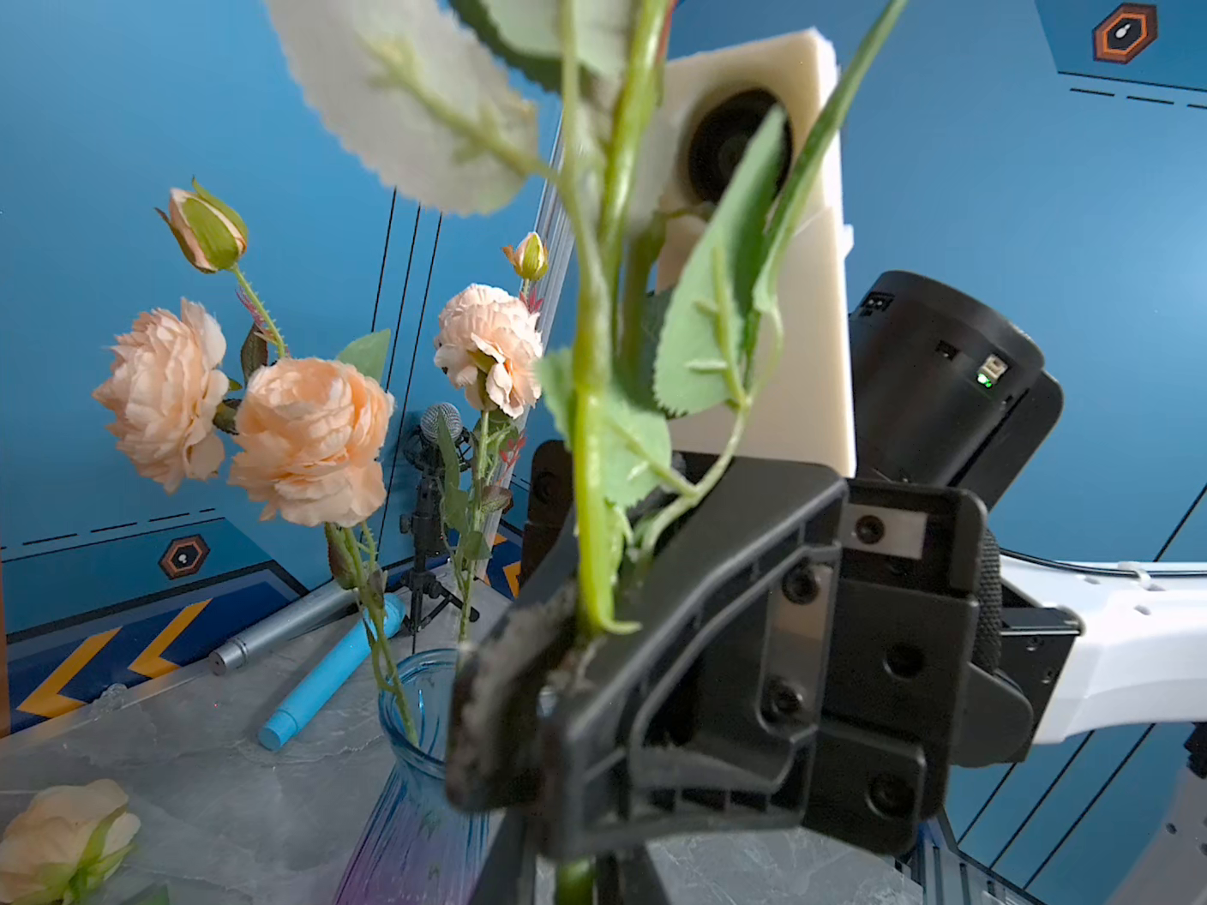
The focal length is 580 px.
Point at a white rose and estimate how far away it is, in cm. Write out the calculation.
Pixel: (38, 859)
Edge pixels: (23, 811), (99, 882)
Span in pixels = sqrt((99 - 23)^2 + (882 - 811)^2) = 104 px
Actual span: about 6.7 cm
Distance = focal length * actual span / span in pixels = 580 * 6.7 / 104 = 37.4 cm
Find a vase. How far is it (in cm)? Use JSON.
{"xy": [415, 862], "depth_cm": 35.5}
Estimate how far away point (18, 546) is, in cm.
44.9
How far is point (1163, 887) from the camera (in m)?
0.323
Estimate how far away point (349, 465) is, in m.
0.248
